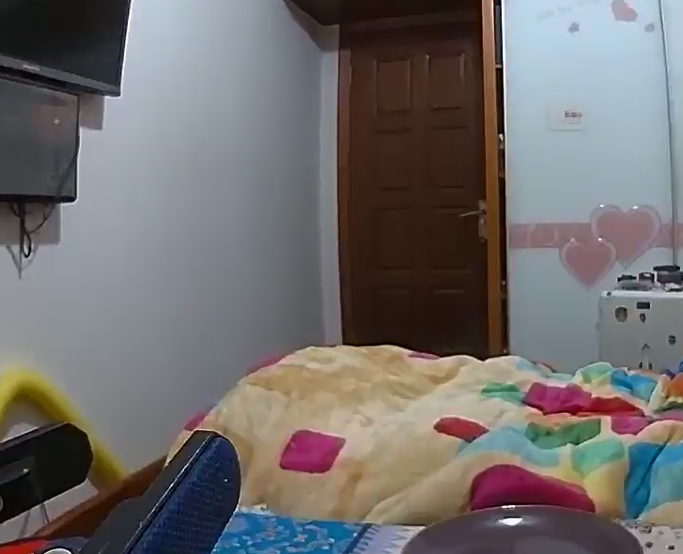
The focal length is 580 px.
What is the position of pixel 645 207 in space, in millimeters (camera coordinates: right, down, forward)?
(1173, -276, 2034)

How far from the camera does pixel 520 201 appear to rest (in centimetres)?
224.3

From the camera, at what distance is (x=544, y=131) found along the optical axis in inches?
86.06

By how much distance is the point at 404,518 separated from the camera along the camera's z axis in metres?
0.681

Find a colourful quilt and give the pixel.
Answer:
(593, 415)

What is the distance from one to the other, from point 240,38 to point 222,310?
1.153 m

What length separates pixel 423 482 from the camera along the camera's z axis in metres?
0.716

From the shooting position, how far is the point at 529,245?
2.237m

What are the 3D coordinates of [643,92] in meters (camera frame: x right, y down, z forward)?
(1.167, -0.752, 2.006)

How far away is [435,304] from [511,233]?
2.709ft

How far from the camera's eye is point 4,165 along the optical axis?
1.226 m

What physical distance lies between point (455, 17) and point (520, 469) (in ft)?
9.103

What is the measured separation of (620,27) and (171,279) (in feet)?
6.534

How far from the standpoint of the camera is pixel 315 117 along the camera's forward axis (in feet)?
10.212

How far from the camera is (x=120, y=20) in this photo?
1543 millimetres

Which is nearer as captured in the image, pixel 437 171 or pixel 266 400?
pixel 266 400

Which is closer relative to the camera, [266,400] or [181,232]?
[266,400]

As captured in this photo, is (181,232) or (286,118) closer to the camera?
(181,232)
